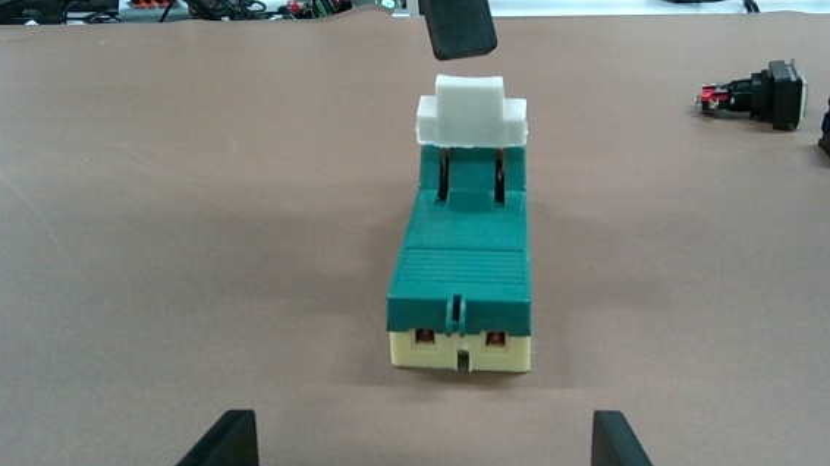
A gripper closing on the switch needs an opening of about 4.3 cm.
